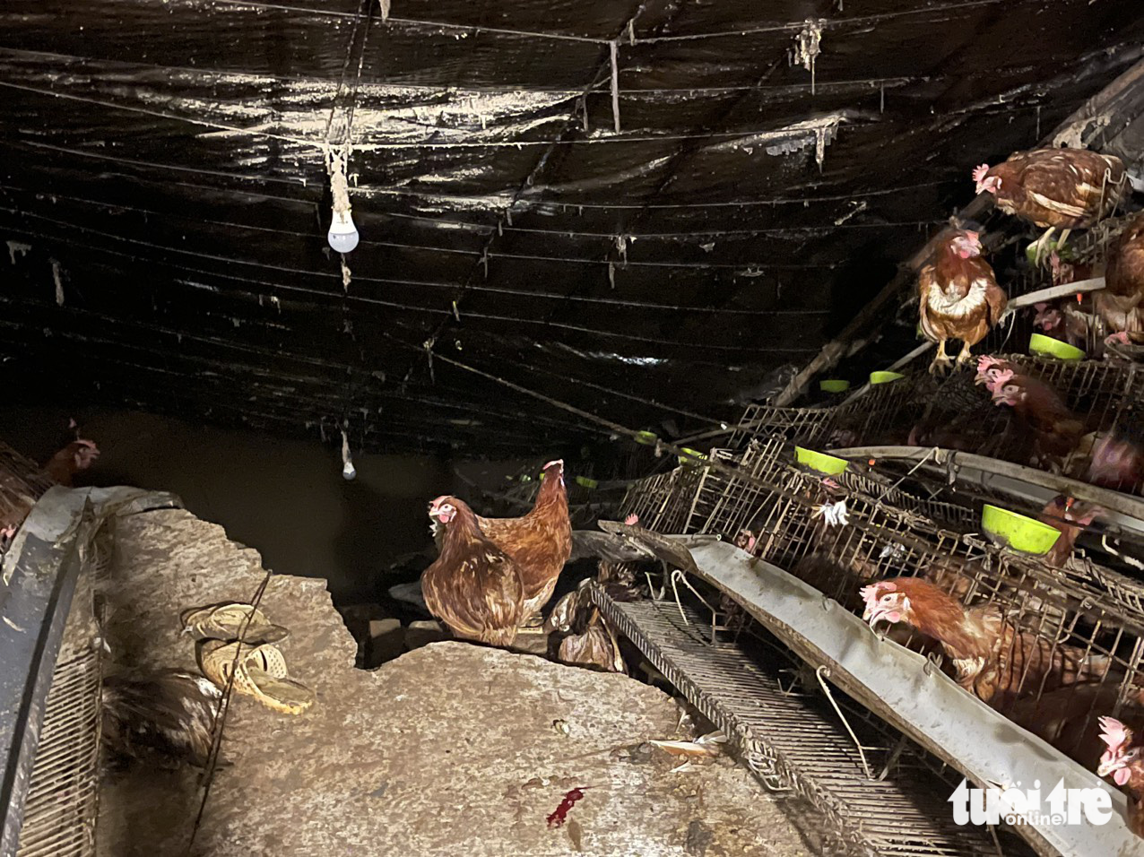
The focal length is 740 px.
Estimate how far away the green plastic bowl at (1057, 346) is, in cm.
261.9
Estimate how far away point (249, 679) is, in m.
2.35
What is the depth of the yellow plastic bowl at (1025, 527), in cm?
179.0
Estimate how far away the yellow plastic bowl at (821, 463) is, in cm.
247.7
